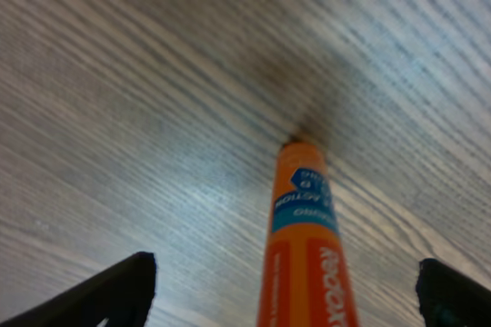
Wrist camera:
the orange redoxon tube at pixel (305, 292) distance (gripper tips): 1.7 centimeters
